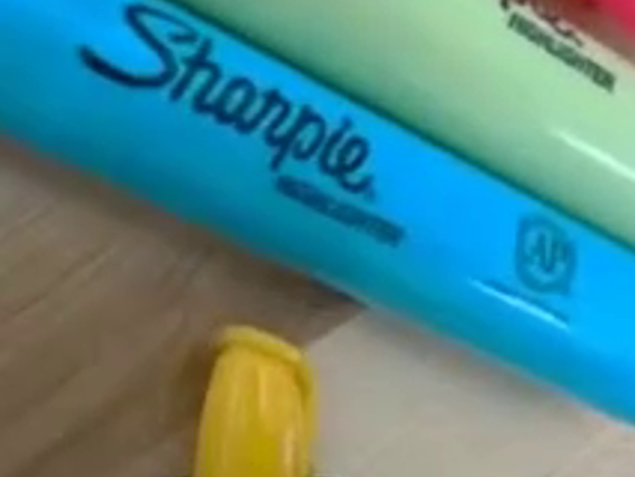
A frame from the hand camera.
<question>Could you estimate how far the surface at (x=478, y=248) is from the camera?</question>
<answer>99mm</answer>
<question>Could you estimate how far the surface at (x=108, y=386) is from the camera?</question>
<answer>100mm</answer>
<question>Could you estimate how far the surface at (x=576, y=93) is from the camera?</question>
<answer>105mm</answer>
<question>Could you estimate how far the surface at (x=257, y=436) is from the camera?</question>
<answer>96mm</answer>
